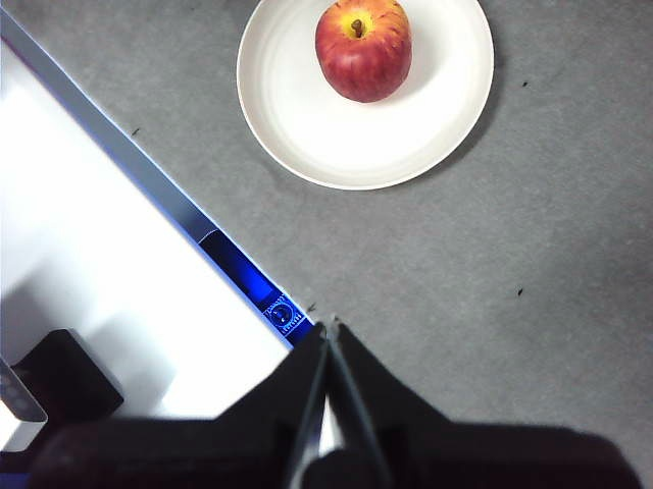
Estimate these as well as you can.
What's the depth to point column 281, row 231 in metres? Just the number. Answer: 0.378
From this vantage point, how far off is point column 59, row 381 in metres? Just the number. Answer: 0.372
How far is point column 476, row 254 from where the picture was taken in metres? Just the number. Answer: 0.357
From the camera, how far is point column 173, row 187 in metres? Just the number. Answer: 0.394
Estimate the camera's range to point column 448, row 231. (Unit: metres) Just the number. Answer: 0.362
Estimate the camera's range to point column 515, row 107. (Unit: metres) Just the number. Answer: 0.365
